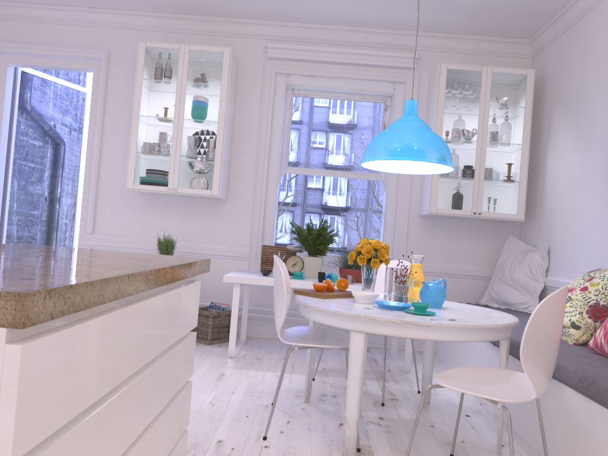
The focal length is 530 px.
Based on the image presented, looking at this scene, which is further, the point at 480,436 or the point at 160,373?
the point at 480,436

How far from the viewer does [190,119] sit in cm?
456

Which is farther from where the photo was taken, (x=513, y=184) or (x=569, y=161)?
(x=513, y=184)

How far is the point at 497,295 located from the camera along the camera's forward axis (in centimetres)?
449

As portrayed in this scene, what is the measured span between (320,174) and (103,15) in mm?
2544

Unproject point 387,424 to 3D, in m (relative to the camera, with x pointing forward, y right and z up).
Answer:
(2.77, 0.44, -1.03)

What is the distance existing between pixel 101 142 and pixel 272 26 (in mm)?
1947

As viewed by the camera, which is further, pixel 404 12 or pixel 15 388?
pixel 404 12

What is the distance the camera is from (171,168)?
4.56 meters

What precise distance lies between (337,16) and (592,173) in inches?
98.3

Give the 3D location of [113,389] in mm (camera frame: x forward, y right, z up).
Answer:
(1034, -375, -317)

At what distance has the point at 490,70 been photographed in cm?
452

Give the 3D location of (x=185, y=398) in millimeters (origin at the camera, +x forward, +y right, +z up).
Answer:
(1597, -359, -516)

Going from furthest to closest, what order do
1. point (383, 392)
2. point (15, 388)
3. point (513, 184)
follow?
point (513, 184), point (383, 392), point (15, 388)

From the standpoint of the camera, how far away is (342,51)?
4827 mm

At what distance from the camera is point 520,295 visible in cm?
433

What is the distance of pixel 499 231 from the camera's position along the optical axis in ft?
16.0

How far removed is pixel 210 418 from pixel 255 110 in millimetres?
3092

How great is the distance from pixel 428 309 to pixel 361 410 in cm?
74

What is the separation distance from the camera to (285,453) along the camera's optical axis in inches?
90.0

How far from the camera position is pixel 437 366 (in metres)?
4.25

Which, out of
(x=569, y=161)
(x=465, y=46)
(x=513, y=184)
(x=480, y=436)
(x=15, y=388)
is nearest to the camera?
(x=15, y=388)

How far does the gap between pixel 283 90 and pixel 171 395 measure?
13.0ft
